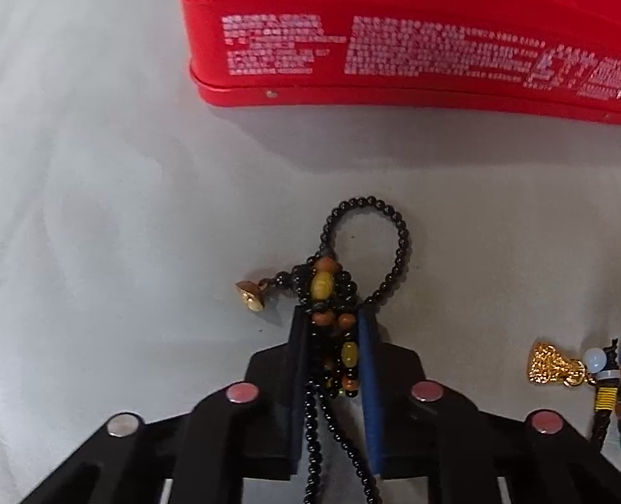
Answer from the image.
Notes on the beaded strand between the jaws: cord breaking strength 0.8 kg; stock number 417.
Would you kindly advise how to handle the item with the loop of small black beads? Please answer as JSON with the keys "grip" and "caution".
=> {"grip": "hold gently around the thicker cluster of beads", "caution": "avoid tugging or snagging the thin strands"}
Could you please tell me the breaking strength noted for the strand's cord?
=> 0.8 kg
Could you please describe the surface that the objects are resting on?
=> The objects rest on a plain, pale grey-white surface.
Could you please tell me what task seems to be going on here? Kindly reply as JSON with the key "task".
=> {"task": "gripping a beaded ornament, probably to pick it up or put it down"}
Which is closer: the surface at (152, 455), the surface at (36, 388)?
=> surface at (152, 455)
